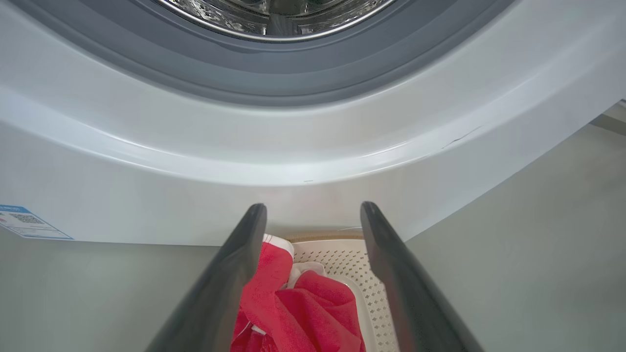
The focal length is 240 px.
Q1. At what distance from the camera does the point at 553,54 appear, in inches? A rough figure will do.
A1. 6 inches

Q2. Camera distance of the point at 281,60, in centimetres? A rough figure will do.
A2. 18 centimetres

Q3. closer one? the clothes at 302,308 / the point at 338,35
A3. The point at 338,35

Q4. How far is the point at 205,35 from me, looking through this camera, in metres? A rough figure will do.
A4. 0.19 metres

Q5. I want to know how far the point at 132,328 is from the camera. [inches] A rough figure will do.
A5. 13 inches

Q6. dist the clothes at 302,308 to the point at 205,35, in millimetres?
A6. 308 millimetres

